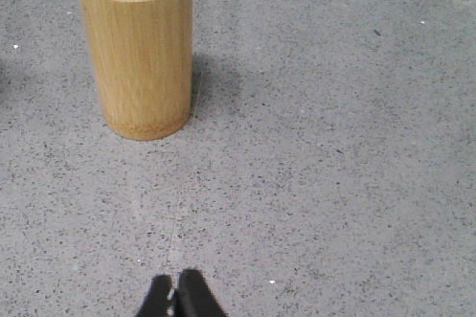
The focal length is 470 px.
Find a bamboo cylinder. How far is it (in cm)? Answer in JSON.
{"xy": [135, 3], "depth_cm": 29.7}
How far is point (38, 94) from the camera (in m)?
0.432
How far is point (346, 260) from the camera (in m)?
0.324
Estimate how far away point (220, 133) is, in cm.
39.9
